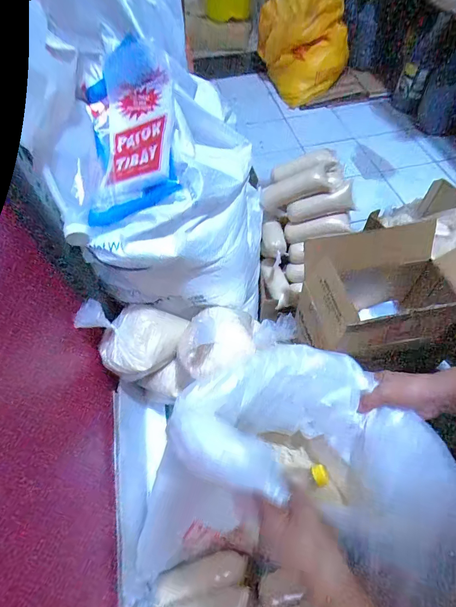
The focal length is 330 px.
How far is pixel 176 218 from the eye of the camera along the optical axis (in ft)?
1.385

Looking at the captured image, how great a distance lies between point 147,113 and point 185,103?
0.193ft

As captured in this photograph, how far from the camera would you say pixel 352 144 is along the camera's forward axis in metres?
1.152

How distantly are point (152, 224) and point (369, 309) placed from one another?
508mm

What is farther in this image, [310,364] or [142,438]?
[142,438]

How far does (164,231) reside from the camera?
42.8cm

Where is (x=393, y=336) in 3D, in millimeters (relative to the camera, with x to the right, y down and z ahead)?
(265, 53, 533)

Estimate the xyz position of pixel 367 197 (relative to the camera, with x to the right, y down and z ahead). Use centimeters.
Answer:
(47.6, -36.2, 113.7)

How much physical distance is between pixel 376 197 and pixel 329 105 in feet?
1.418

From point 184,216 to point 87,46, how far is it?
0.991 feet

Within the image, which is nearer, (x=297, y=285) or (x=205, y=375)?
(x=205, y=375)

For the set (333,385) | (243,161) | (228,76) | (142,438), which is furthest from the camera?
(228,76)

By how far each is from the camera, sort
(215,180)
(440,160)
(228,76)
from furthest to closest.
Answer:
(228,76) > (440,160) > (215,180)

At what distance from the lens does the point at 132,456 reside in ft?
2.005

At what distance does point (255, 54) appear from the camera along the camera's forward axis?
1422 millimetres

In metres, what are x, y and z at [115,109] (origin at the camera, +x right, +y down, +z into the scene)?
(-0.163, -0.280, 0.481)

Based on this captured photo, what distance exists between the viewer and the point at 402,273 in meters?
0.647

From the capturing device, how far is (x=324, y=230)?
718 mm

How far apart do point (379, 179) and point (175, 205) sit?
93.8cm

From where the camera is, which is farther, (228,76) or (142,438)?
(228,76)

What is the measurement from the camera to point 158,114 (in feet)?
1.494

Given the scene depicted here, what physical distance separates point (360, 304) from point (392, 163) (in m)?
0.691

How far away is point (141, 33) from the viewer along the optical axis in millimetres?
441
